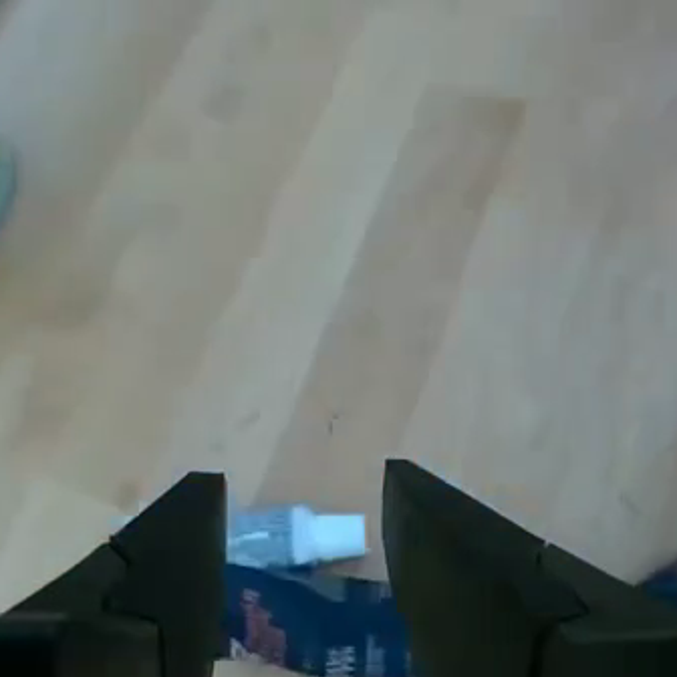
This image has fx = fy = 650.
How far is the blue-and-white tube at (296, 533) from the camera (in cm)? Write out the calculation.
Physical size ≈ 2.3 cm
Edge pixels: (294, 506), (299, 567)
Apparent size = √((299 − 294)² + (567 − 506)²) = 61 px
Depth = focal length × physical size ÷ apparent size = 650 × 2.3 ÷ 61 = 24.5 cm
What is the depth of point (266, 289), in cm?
30.6
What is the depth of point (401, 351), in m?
0.281
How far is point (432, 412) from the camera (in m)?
0.268
